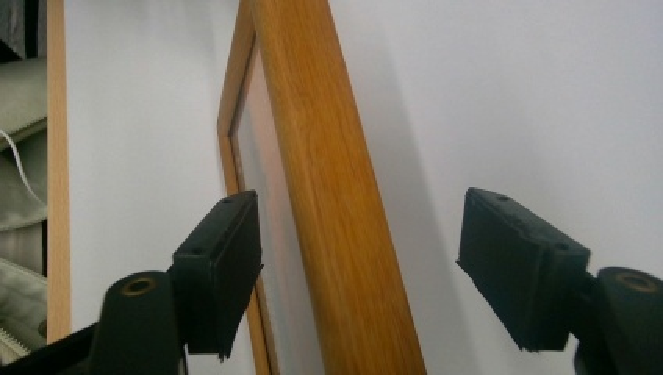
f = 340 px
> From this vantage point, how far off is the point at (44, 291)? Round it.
24 centimeters.
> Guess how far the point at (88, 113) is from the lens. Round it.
22 centimeters.
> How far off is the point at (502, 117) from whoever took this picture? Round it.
20 centimeters.
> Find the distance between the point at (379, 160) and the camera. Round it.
20 centimeters.
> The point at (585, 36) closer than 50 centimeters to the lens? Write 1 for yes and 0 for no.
1
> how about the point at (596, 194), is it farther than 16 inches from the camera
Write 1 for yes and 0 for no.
0
